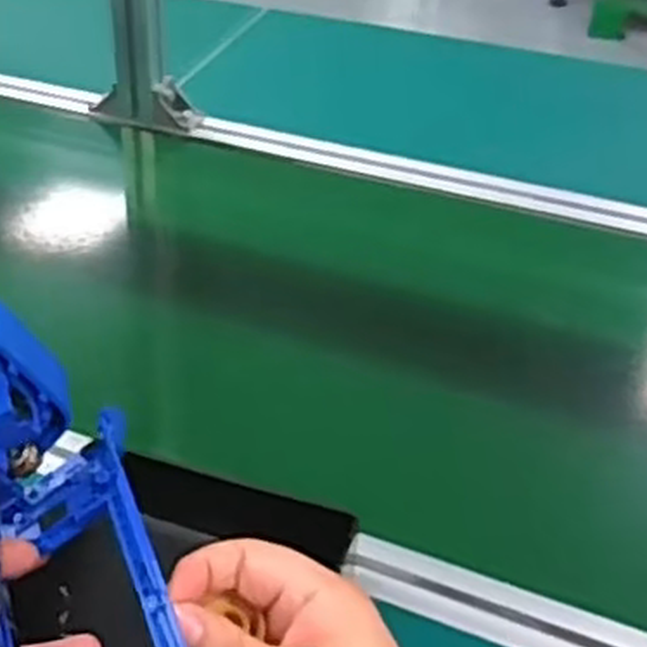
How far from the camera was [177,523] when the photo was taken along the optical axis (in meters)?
0.587

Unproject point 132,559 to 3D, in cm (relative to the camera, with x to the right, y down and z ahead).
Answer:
(-7.5, 9.2, 40.0)

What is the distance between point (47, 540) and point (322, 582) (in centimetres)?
12.1

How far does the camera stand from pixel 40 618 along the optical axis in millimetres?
550

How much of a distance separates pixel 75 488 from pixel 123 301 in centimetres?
72.2

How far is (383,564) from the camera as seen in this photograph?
0.611m

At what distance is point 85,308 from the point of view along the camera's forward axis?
1172 mm

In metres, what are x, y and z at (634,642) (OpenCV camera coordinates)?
(0.166, 0.173, 0.590)

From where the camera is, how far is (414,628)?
567 millimetres

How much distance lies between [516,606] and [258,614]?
236 millimetres

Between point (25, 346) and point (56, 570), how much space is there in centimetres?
19.9

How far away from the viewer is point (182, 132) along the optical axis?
1.012 metres

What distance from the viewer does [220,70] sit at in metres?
1.299

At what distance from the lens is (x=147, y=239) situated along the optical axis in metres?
1.102

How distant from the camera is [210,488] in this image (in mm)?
580

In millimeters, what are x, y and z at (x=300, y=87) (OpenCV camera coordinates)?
(-32, -298, 1316)
